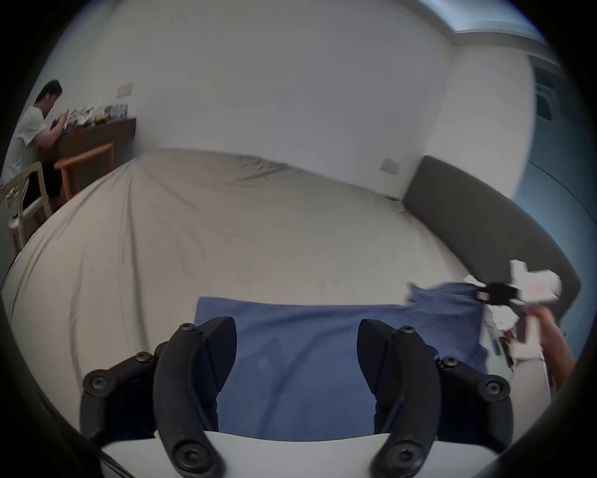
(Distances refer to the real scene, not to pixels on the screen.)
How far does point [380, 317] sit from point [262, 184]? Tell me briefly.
Roughly 68.2 cm in a straight line.
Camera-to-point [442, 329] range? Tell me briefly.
Roughly 33.3 cm.
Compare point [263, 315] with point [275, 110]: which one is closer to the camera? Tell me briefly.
It looks like point [263, 315] is nearer.
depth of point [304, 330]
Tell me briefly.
Depth: 27.3 cm.
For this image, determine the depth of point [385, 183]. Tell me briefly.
The depth is 130.5 cm.
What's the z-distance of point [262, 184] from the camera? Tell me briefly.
I'd estimate 75.6 cm.
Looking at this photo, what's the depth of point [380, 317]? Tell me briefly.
About 34.4 cm from the camera.
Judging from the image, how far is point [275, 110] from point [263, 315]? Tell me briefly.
approx 114.6 cm
